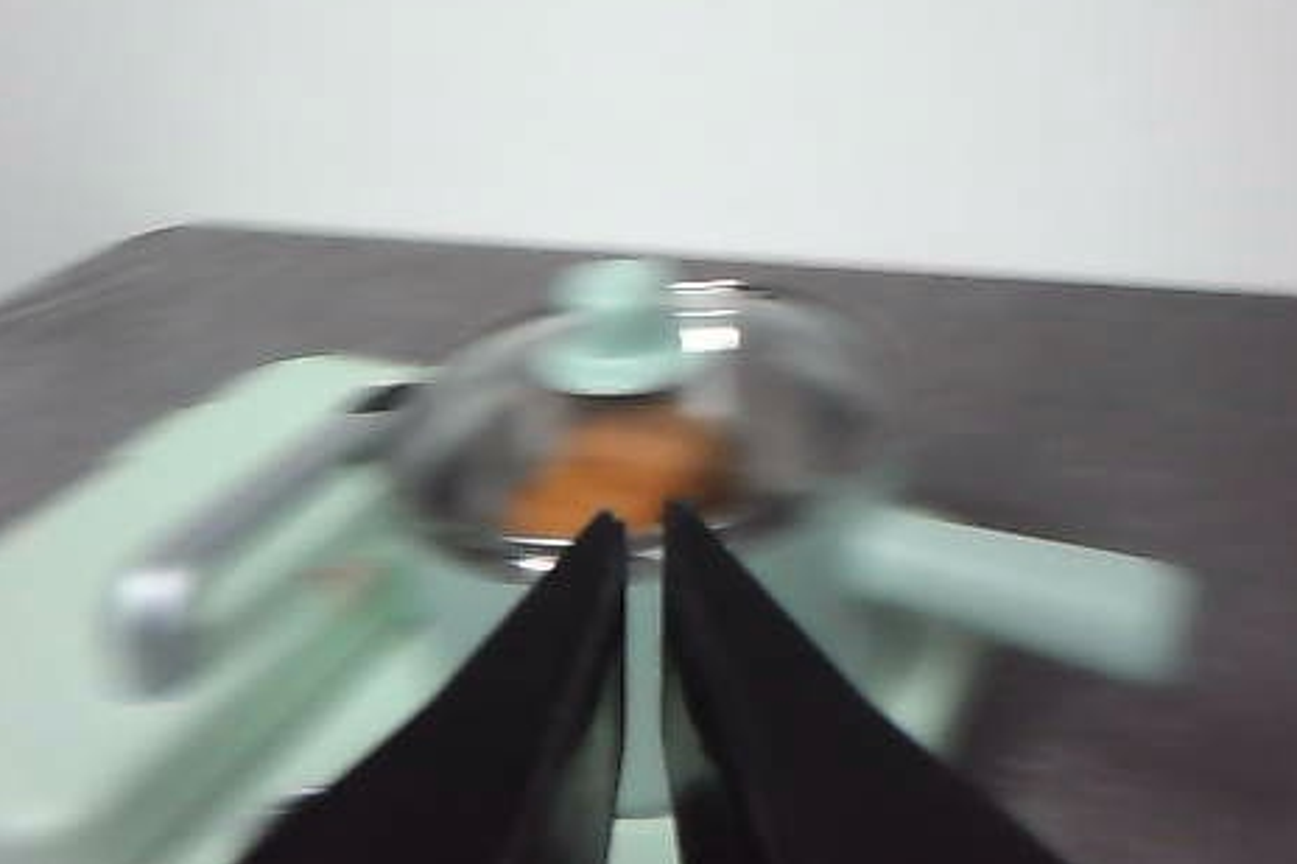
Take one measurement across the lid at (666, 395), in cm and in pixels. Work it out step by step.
True size: about 15.2 cm
Opposite edges: (402, 472), (858, 340)
Apparent size = sqrt((858 - 402)^2 + (472 - 340)^2) = 475 px
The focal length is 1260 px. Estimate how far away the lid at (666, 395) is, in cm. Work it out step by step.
Distance = focal length * true size / apparent size = 1260 * 15.2 / 475 = 40.3 cm
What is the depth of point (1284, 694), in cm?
43.2
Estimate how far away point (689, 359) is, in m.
0.38
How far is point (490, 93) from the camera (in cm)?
88.7
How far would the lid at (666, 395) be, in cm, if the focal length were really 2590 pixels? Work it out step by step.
Distance = focal length * true size / apparent size = 2590 * 15.2 / 475 = 82.9 cm
